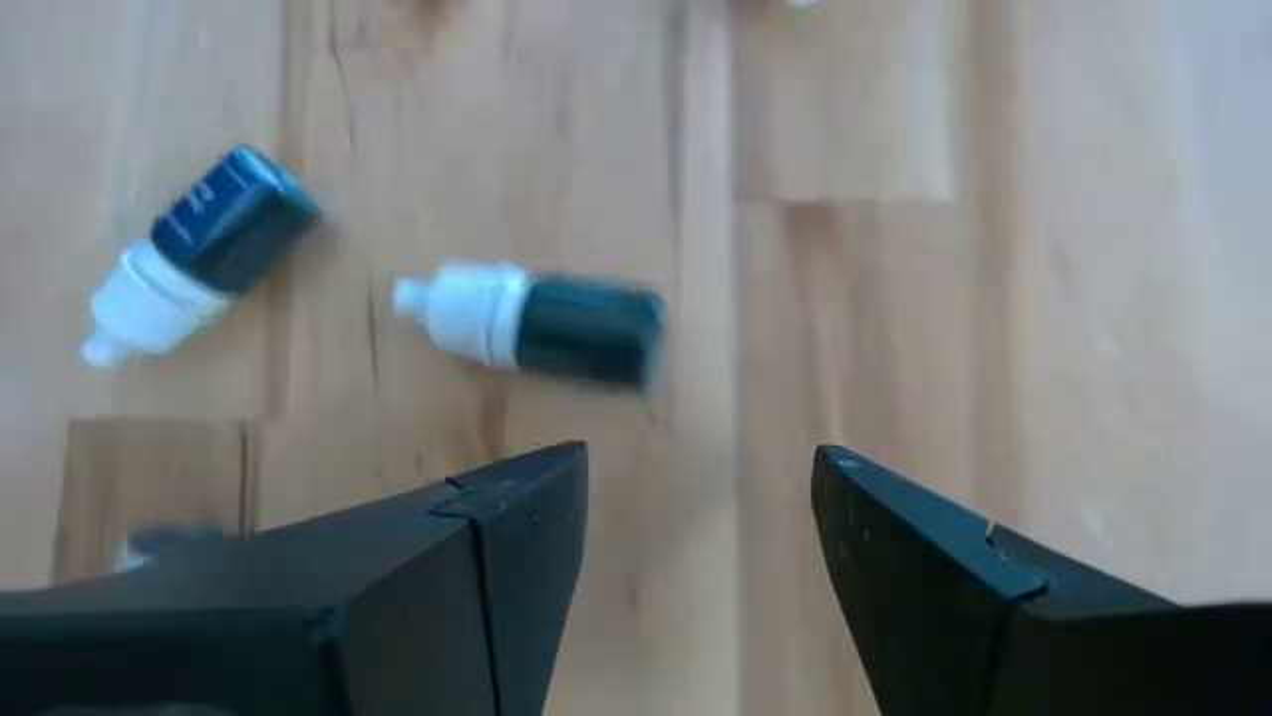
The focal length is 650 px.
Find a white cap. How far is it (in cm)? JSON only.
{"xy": [466, 305], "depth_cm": 11.9}
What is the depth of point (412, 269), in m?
0.13
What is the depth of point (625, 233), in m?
0.13
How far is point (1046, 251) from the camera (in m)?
0.13
